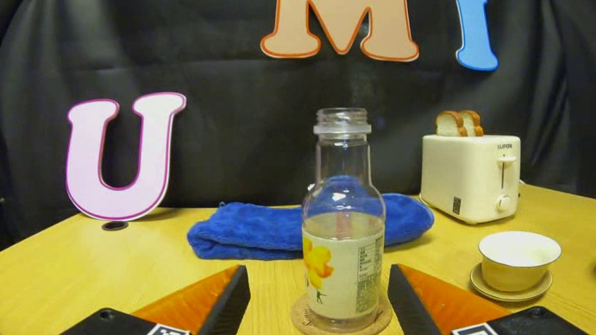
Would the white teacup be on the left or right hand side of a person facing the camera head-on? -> left
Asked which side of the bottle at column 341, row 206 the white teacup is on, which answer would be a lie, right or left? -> left
